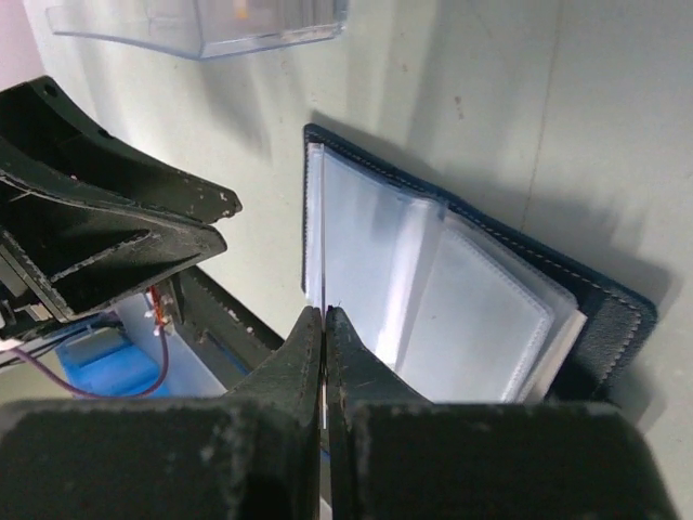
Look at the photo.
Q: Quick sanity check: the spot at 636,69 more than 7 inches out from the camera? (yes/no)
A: No.
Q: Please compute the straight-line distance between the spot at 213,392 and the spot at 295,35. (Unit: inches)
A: 16.8 inches.
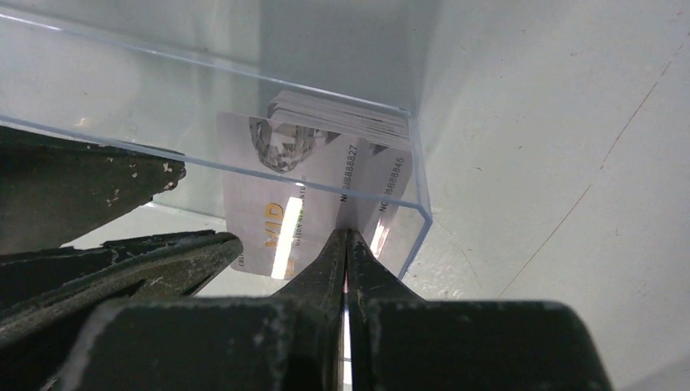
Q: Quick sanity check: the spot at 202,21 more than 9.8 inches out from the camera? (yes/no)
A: No.
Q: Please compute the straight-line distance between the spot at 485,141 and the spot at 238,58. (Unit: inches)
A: 4.3 inches.
